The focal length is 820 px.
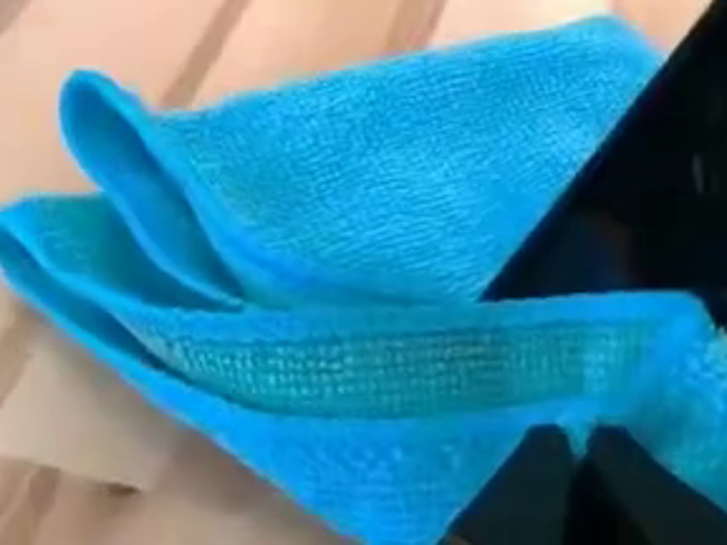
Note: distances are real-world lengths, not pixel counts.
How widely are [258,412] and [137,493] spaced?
25mm

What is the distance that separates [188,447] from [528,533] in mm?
85

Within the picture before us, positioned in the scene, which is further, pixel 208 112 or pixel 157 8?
pixel 157 8

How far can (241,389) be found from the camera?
0.132 metres

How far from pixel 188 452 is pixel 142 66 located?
101mm

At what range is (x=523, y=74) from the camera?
19.4cm

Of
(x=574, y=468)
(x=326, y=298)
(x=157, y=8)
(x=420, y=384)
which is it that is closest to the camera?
(x=574, y=468)

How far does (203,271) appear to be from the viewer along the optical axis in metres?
0.158

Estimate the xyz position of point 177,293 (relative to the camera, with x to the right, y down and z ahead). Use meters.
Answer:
(-0.032, 0.004, 0.154)

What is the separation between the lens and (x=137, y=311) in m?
0.140

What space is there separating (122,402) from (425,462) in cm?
5.8

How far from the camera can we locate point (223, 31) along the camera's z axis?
21.5cm

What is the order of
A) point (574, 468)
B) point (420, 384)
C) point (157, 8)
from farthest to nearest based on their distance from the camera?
point (157, 8), point (420, 384), point (574, 468)

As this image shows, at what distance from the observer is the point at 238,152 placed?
17.3 cm

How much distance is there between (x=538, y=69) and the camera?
7.70 inches

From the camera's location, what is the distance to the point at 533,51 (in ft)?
0.647

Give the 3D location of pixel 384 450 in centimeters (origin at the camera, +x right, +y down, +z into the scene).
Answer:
(0.3, 2.6, 12.0)

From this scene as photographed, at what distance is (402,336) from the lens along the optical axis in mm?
124

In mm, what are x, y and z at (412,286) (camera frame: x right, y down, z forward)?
(10, 3, 158)

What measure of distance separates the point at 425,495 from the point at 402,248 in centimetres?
5.9

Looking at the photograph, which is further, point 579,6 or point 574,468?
point 579,6

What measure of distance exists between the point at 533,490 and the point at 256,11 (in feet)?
0.565

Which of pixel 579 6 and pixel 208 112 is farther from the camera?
pixel 579 6
